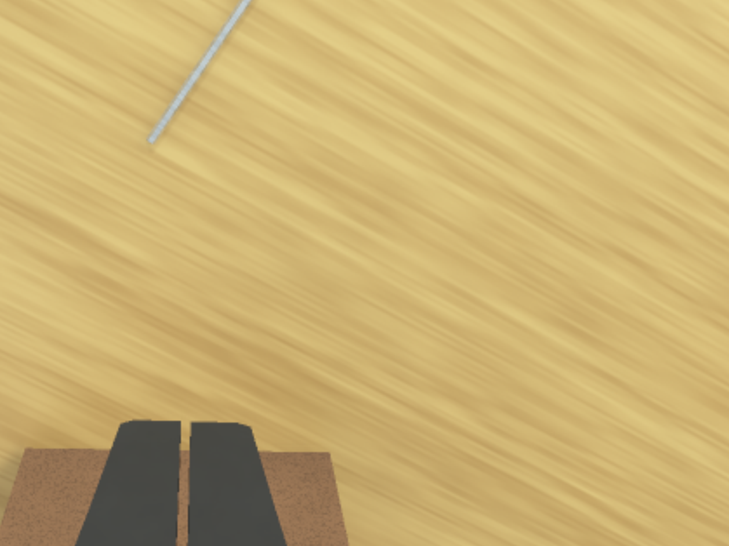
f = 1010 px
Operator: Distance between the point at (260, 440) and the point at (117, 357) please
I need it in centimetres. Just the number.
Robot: 5.6
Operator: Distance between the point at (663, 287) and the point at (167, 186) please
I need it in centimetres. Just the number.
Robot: 15.9
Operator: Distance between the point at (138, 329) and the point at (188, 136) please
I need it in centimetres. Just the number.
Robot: 6.5
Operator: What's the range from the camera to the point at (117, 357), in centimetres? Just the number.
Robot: 31.6
